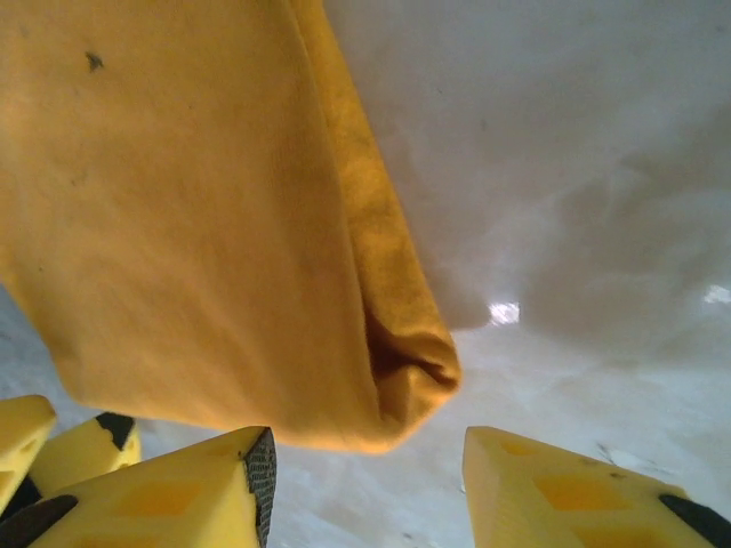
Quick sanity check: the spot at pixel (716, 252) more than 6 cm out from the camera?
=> Yes
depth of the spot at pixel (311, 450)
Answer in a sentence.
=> The distance between the lens and the spot at pixel (311, 450) is 17.8 cm.
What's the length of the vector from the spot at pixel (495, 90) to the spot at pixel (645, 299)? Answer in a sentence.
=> Going straight from the spot at pixel (495, 90) to the spot at pixel (645, 299) covers 4.9 cm.
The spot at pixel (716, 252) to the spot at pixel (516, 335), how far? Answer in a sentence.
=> The segment joining the spot at pixel (716, 252) and the spot at pixel (516, 335) has a length of 4.1 cm.
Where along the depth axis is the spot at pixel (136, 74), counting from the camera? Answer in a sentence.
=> The spot at pixel (136, 74) lies at roughly 10.0 cm from the camera.
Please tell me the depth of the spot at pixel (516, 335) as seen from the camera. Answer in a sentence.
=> The spot at pixel (516, 335) has a depth from the camera of 10.4 cm.
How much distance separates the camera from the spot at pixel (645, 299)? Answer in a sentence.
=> The spot at pixel (645, 299) appears at a camera distance of 8.6 cm.
